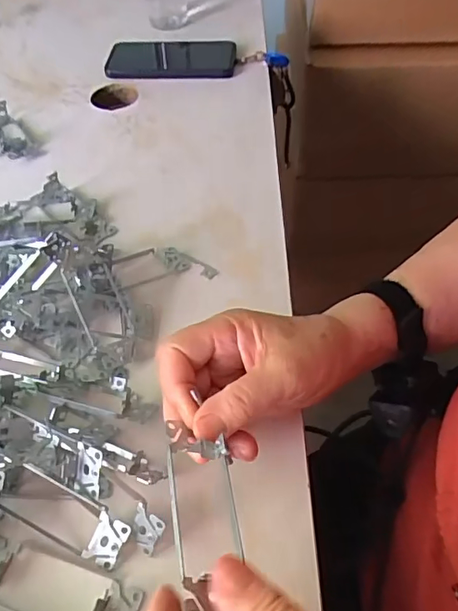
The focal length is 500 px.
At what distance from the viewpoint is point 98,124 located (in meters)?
0.60

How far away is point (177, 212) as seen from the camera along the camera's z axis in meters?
0.50

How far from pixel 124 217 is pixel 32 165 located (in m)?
0.14

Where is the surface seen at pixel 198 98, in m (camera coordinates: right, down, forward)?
(-0.039, -0.253, 0.641)

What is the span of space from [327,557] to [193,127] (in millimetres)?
469

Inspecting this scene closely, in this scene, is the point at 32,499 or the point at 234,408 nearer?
the point at 234,408

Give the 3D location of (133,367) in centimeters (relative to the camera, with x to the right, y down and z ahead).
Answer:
(-7.4, 4.8, 37.9)

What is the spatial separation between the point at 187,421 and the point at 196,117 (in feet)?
1.42

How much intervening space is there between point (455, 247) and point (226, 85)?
390mm

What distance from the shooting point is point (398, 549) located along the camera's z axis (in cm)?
34.6

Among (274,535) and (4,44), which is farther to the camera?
(4,44)

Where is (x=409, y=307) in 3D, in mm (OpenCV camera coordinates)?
(125, 2, 352)

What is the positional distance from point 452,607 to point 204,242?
1.106ft

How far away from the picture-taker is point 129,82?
0.65 m

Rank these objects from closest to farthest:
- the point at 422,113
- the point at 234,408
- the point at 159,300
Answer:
the point at 234,408 < the point at 159,300 < the point at 422,113

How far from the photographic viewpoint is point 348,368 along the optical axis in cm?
32.9

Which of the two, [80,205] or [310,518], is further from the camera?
[80,205]

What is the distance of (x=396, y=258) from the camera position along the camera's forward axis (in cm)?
116.3

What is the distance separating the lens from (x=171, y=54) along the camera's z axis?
2.316 ft

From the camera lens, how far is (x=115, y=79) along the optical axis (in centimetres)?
65.1

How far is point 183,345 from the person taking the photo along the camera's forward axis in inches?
11.72

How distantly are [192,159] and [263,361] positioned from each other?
32.5cm

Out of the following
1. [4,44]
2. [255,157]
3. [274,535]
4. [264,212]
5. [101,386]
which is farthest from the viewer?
[4,44]
